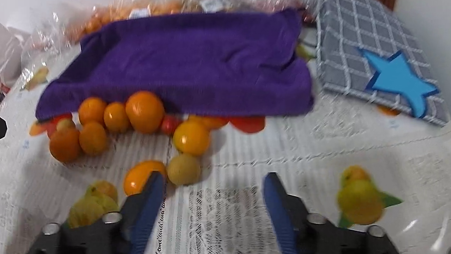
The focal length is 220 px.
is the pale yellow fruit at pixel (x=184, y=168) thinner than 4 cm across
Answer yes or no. Yes.
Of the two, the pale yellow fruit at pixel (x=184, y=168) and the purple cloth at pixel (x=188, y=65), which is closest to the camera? pale yellow fruit
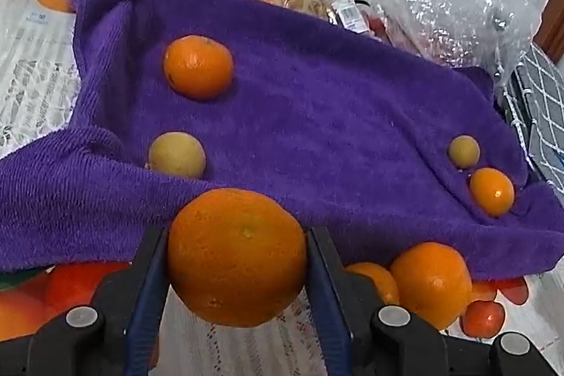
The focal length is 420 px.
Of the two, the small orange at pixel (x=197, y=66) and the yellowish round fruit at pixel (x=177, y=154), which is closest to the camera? yellowish round fruit
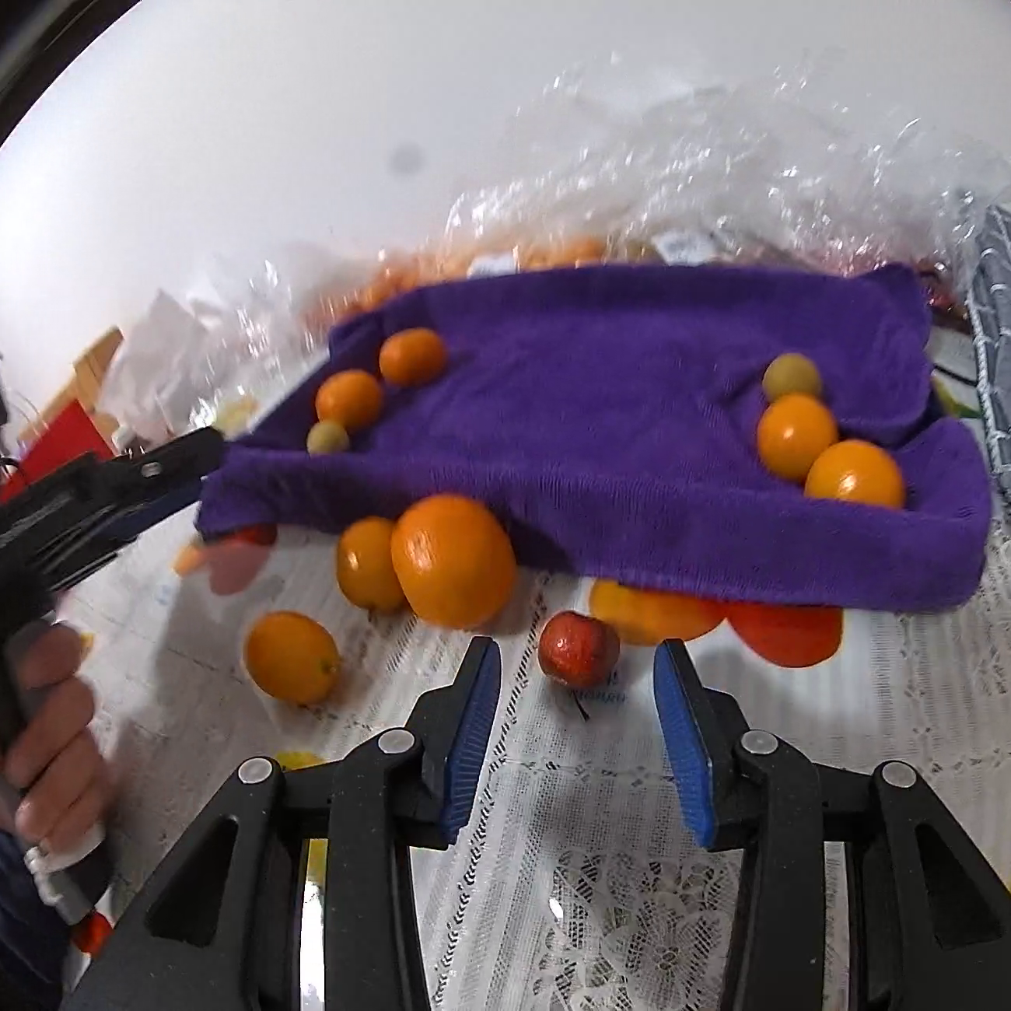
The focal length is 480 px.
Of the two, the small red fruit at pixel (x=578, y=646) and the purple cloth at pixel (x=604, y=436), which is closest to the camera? small red fruit
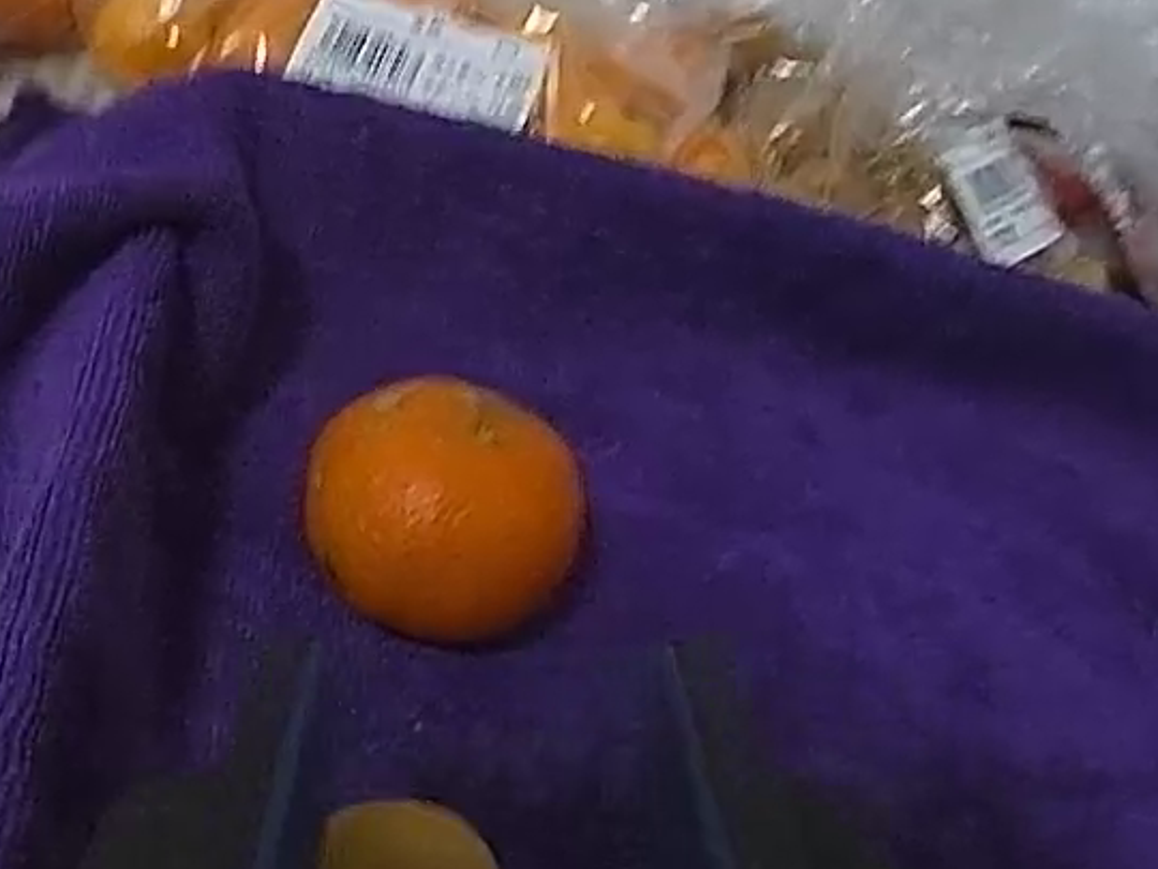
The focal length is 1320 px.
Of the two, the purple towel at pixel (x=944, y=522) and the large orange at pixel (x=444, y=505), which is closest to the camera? large orange
